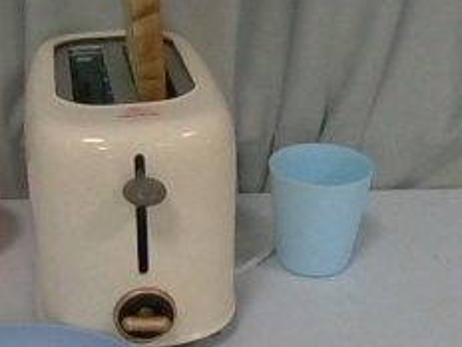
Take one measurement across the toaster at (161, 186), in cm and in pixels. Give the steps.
Real size ≈ 12.6 cm
Edges: (30, 196), (235, 182)
Size in the image = √((235 − 30)² + (196 − 182)²) = 205 px
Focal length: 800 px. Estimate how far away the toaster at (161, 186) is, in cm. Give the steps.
Depth = focal length × real size ÷ size in the image = 800 × 12.6 ÷ 205 = 49.2 cm
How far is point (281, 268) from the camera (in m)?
0.62
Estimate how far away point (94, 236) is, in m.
0.47
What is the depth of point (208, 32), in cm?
60.6
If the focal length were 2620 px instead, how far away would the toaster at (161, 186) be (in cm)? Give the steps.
Depth = focal length × real size ÷ size in the image = 2620 × 12.6 ÷ 205 = 161.0 cm
